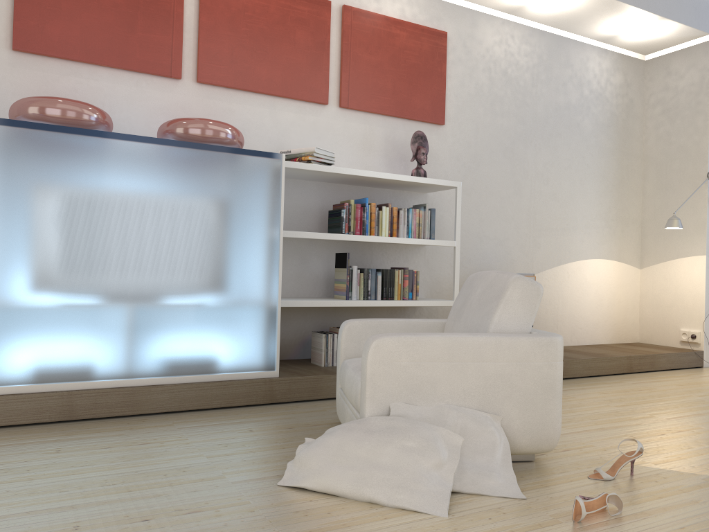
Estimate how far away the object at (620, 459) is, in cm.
260.5
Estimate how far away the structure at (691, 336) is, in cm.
604.7
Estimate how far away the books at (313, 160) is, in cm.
439.6
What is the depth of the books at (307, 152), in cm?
441.0
